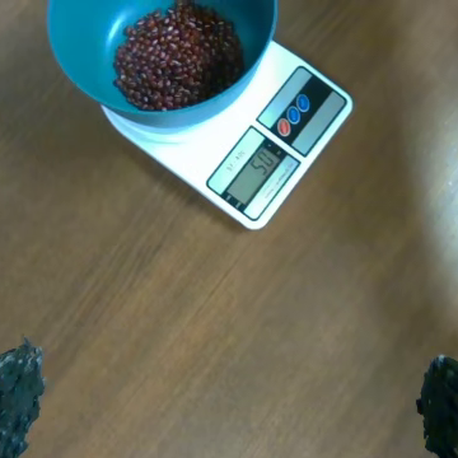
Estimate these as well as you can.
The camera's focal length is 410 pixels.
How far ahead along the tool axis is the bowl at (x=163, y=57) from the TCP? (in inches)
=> ~12.2 in
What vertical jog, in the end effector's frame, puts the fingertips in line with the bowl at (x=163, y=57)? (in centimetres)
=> 4.9 cm up
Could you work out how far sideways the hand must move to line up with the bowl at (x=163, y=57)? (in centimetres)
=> 6.5 cm to the left
